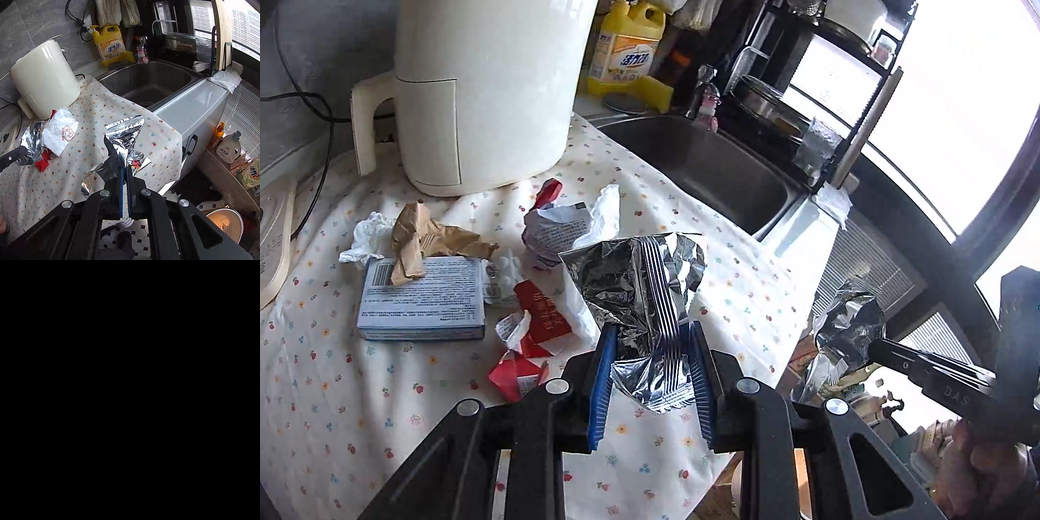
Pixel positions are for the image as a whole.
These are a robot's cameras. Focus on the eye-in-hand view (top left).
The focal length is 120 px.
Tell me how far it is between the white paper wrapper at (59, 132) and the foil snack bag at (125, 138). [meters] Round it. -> Roughly 0.21 m.
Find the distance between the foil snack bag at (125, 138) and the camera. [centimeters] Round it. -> Roughly 14 cm.
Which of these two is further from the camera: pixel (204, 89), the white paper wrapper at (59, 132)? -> Pixel (204, 89).
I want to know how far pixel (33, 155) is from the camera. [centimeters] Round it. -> Roughly 16 cm.
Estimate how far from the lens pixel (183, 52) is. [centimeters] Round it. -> Roughly 39 cm.
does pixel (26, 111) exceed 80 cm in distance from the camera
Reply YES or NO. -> NO.
